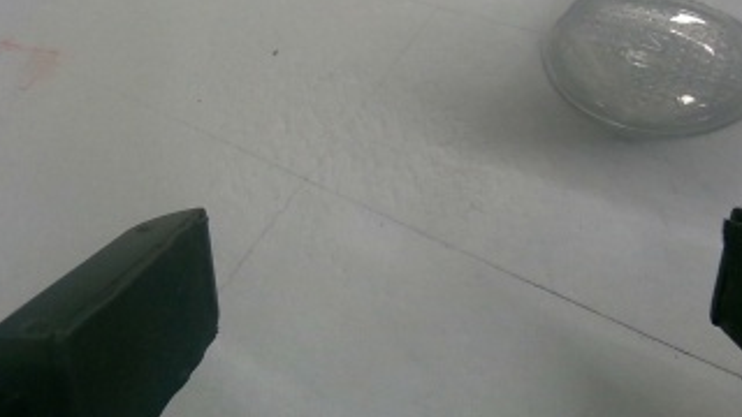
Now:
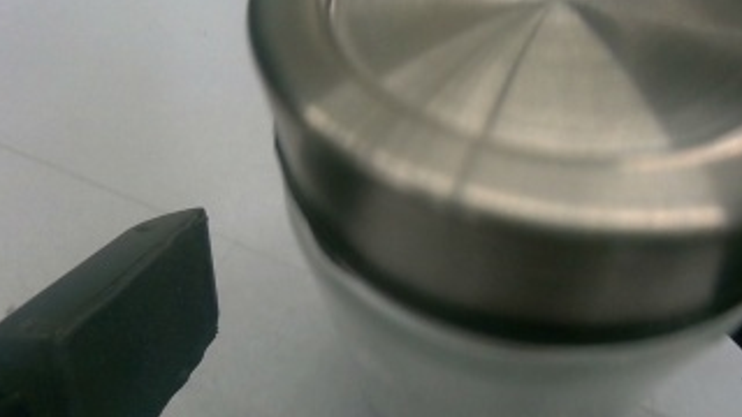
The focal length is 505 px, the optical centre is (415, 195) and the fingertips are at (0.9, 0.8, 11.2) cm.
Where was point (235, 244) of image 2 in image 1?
[437, 8]
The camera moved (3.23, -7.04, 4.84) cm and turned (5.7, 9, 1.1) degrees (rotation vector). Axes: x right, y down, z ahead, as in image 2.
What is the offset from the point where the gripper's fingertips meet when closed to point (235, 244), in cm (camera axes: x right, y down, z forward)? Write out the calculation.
Same point in image 1: (437, 8)
Lens distortion: small
With the camera's turn undone = (437, 8) rotated by (-5.7, -9, -1.1) degrees = (355, 63)
Disparity in y = 63 − 244 = -181 px
Pixels from centre = 63 − 195 = -132 px
Depth = (focal length × move down − pixels from centre × move ahead) ÷ disparity = (505 × (-7.04) − (-132) × 4.84) ÷ (-181) = (-3555.2 − (-638.88)) ÷ (-181) = -2916.32 ÷ (-181) = 16.1 cm
Right of the camera = (x − centre x) × depth ÷ focal length = (235 − 415) × 16.1 ÷ 505 = -5.7 cm
Down from the camera = (y − centre y) × depth ÷ focal length = (244 − 195) × 16.1 ÷ 505 = 1.6 cm
Offset = (right, down, depth) − fingertips = (-5.7, 1.6, 16.1) − (0.9, 0.8, 11.2) = (-6.6, 0.8, 4.9) cm
Between the fingers? no
